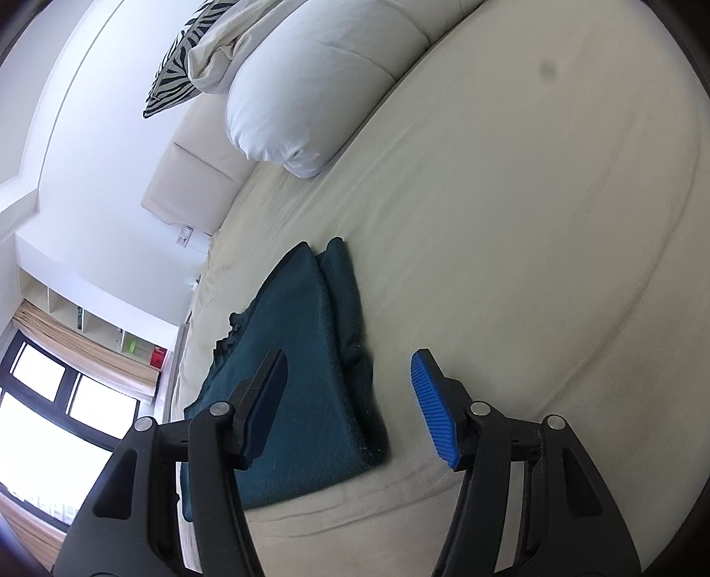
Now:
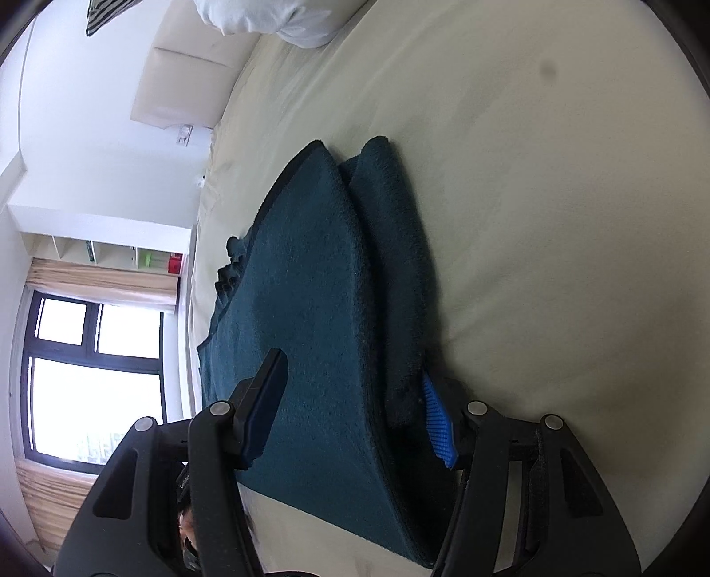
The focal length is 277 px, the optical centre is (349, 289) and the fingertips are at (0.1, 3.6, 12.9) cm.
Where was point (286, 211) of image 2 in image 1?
[279, 289]
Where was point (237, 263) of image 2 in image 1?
[236, 332]
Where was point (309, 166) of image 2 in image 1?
[298, 255]
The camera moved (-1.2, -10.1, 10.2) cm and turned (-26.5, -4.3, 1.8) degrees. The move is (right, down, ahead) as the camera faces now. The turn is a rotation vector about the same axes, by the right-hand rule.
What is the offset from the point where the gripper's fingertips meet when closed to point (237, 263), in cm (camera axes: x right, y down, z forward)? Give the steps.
In image 1: (236, 332)
Lens distortion: too large to triangulate
Depth ≈ 33.5 cm
Right of the camera ≈ -14.4 cm
Down from the camera ≈ -3.3 cm
From the fingertips = (right, down, depth) - fingertips = (-14.4, -3.3, 33.5) - (0.1, 3.6, 12.9) = (-14.5, -6.9, 20.6) cm
Is that point where the fingertips would close? no
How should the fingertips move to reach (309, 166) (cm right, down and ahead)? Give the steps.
In image 1: (298, 255)
Lens distortion: too large to triangulate
Depth ≈ 19.3 cm
Right of the camera ≈ -3.0 cm
Down from the camera ≈ -9.3 cm
From the fingertips = (right, down, depth) - fingertips = (-3.0, -9.3, 19.3) - (0.1, 3.6, 12.9) = (-3.1, -12.9, 6.4) cm
Is that point where the fingertips would close? no
